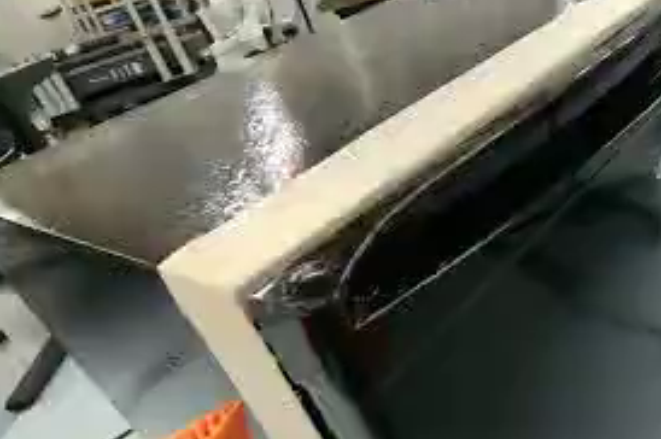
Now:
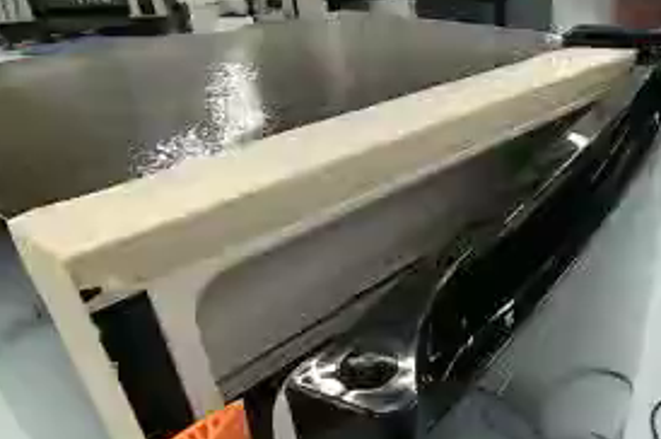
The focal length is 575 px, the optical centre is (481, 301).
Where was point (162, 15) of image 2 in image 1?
[191, 72]
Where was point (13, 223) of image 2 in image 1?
[163, 266]
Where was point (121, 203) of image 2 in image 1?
[260, 220]
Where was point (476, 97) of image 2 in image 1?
[568, 36]
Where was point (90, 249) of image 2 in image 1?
[251, 270]
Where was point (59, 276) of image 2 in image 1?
[222, 307]
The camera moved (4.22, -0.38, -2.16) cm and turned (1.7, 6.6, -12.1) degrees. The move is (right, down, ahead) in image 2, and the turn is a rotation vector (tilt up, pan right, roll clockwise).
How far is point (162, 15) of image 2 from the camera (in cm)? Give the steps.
In image 1: (191, 72)
Lens distortion: small
With the camera's turn undone = (191, 72) rotated by (-1.7, -6.6, 12.1) degrees = (165, 13)
Disparity in x = 165 - 162 = 3 px, too small to triangulate
Depth by eye ~ 460.9 cm
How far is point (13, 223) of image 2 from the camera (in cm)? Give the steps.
In image 1: (163, 266)
Lens distortion: too large to triangulate
Depth by eye ~ 20.7 cm
